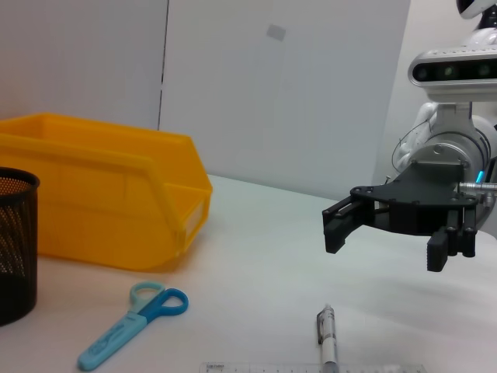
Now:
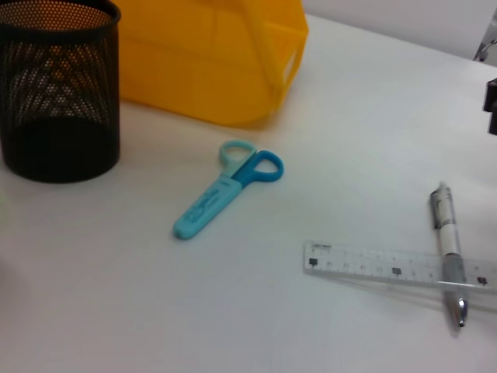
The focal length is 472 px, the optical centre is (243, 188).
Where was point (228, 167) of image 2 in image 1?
[136, 305]
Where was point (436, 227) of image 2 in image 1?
[320, 341]
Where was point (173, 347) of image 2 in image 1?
out of view
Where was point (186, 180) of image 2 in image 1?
[96, 320]
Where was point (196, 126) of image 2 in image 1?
[112, 273]
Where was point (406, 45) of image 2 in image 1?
[309, 197]
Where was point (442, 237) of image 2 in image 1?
[323, 349]
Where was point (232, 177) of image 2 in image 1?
[138, 313]
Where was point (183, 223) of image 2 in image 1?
[87, 356]
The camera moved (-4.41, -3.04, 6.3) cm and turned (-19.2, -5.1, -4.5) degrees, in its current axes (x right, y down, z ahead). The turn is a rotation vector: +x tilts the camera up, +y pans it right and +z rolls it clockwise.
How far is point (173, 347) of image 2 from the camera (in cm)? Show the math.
Match in image 1: out of view, so can't triangulate
Estimated depth ≈ 23.3 cm
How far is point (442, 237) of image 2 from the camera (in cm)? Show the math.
Match in image 1: (323, 349)
Lens distortion: small
Without the rotation = (323, 349) rotated by (19.2, 5.1, 4.5) degrees = (355, 193)
Shift in x = 355 − 442 = -87 px
Pixels from centre = 355 − 243 = 112 px
Depth = (focal length × move right − pixels from centre × move ahead) ÷ shift = (472 × (-4.41) − 112 × 6.3) ÷ (-87) = (-2081.52 − 705.6) ÷ (-87) = -2787.12 ÷ (-87) = 32.0 cm
